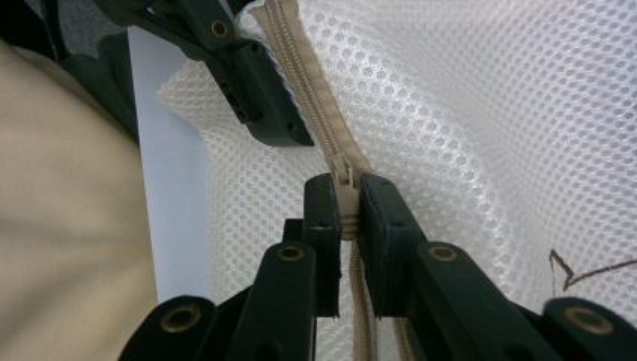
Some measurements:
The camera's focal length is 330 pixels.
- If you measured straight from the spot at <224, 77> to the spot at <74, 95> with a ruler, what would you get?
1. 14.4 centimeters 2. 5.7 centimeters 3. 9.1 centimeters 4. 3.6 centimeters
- 1
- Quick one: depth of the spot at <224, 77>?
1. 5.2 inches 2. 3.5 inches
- 1
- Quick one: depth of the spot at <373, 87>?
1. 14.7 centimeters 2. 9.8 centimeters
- 2
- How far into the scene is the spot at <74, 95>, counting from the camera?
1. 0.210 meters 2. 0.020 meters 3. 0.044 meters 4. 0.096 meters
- 1
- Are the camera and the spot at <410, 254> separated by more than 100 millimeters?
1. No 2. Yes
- 1
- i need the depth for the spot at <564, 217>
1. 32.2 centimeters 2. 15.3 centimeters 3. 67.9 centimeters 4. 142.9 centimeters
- 2
